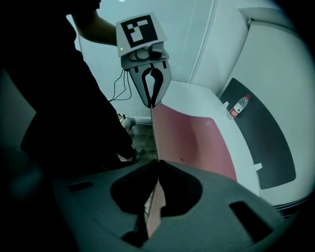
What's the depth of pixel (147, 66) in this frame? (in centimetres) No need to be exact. Pixel (147, 66) lies at roughly 14 centimetres from the camera.
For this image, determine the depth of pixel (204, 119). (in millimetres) Seen from the camera, pixel (204, 119) lies at a depth of 396 millimetres.
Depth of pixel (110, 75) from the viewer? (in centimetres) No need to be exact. The camera is separated from pixel (110, 75) by 67 centimetres.
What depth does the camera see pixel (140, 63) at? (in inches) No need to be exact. Pixel (140, 63) sits 5 inches from the camera.
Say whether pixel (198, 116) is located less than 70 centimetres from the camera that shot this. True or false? True
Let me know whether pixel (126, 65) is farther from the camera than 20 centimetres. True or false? False
